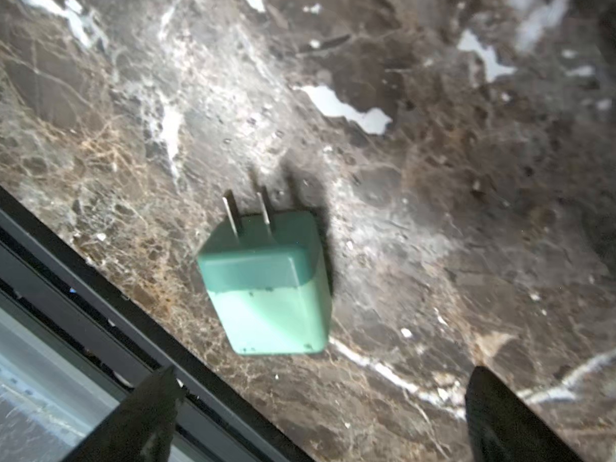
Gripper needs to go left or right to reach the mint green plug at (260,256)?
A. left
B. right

A

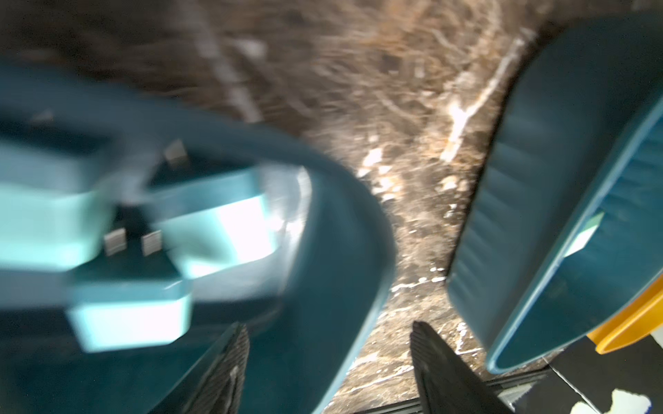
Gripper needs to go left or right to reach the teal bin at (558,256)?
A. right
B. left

A

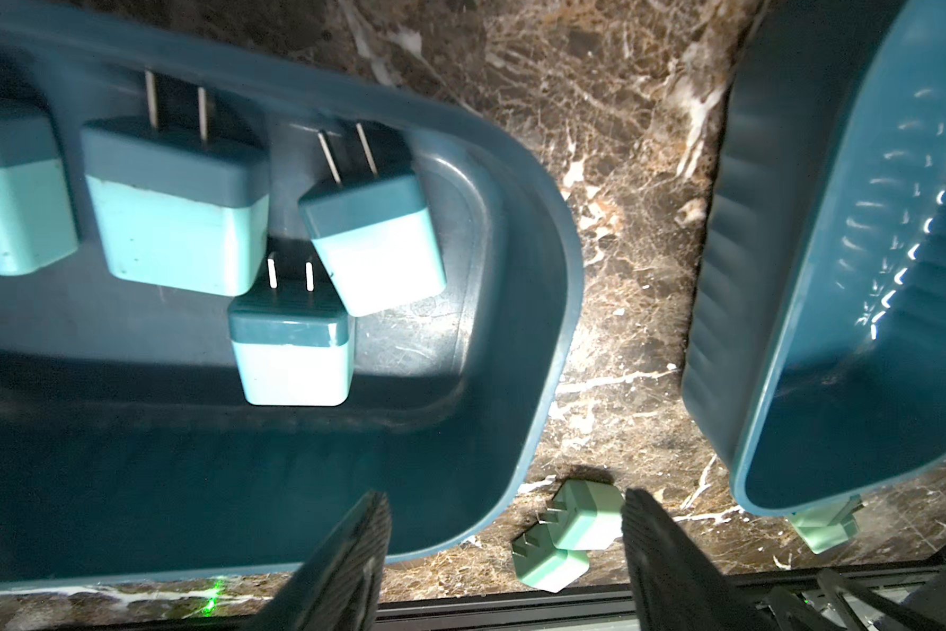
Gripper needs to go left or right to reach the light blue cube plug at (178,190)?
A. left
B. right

A

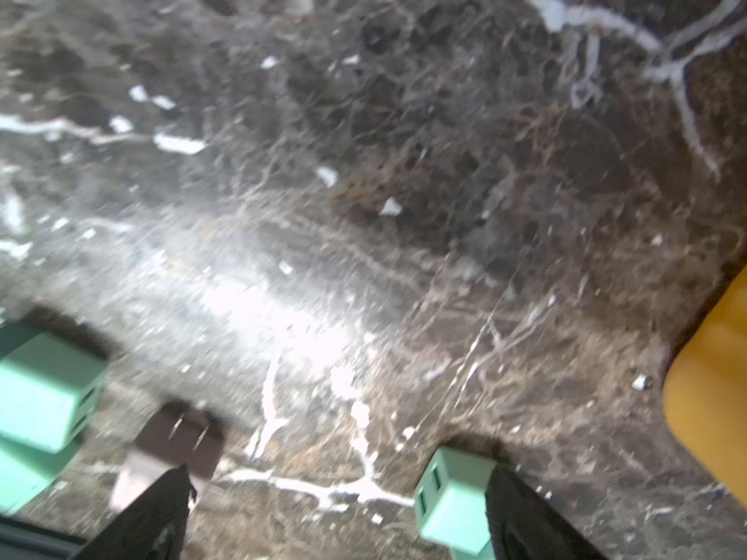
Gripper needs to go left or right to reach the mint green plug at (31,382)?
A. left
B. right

A

